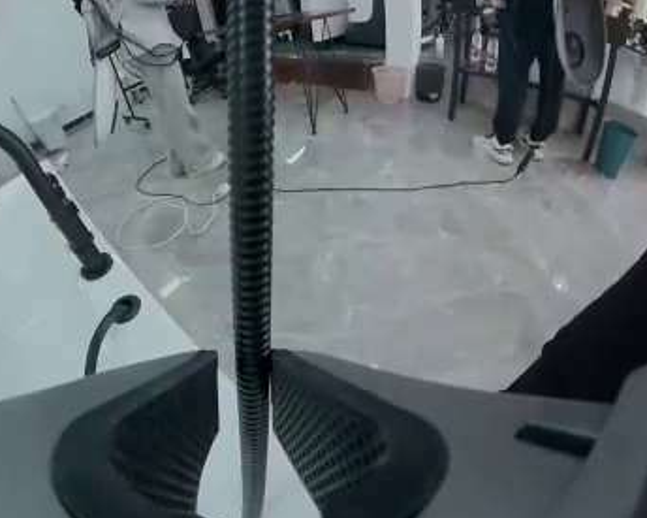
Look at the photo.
point-to-point distance the surface at [189, 275]–the surface at [149, 223]:
48.1 cm
point-to-point distance the surface at [318, 328]–the surface at [4, 249]:
111.9 cm
point-to-point distance the surface at [211, 106]–the surface at [303, 326]:
239.0 cm
camera-to-surface at [318, 328] distance:
92.6 cm
depth separation the surface at [4, 249] to the surface at [175, 70]:
49.1 cm
nearer item, the surface at [189, 275] vs the surface at [211, 106]:
the surface at [189, 275]
camera proximity the surface at [149, 223] vs the surface at [303, 326]:
the surface at [303, 326]
